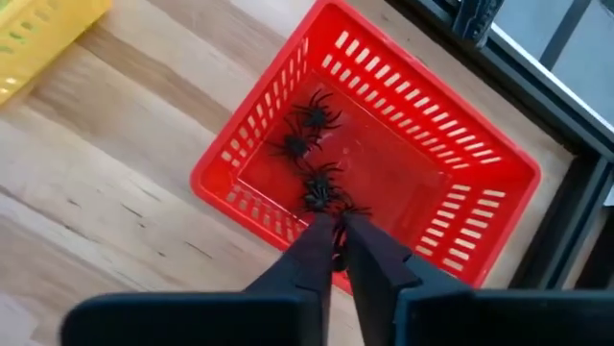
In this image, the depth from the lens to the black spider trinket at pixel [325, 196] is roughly 20.0 cm.
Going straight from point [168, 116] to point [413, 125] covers 15.1 cm.
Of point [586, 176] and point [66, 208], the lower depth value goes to point [66, 208].
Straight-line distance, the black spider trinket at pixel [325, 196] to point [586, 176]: 20.0 cm.
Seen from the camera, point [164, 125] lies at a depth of 18.4 cm.
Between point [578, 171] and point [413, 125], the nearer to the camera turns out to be point [413, 125].
